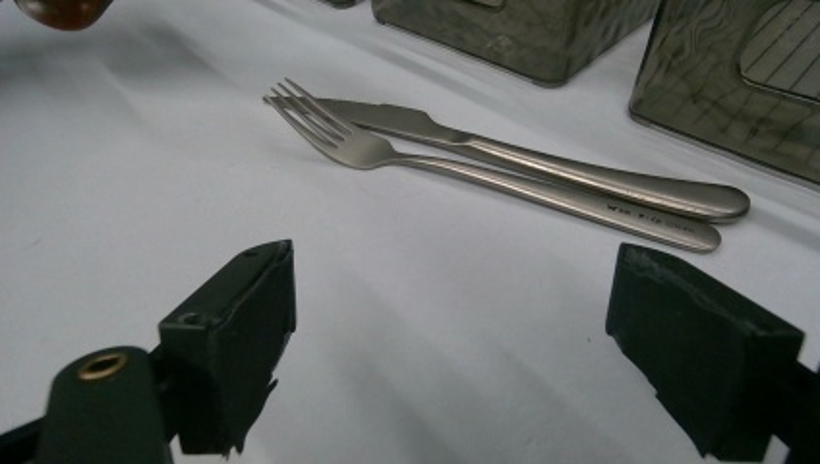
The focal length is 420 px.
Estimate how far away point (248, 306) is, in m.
0.069
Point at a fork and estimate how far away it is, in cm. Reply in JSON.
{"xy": [354, 147], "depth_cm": 19.8}
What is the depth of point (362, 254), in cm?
15.9
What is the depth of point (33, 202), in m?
0.204
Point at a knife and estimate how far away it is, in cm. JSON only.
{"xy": [699, 200], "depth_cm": 15.2}
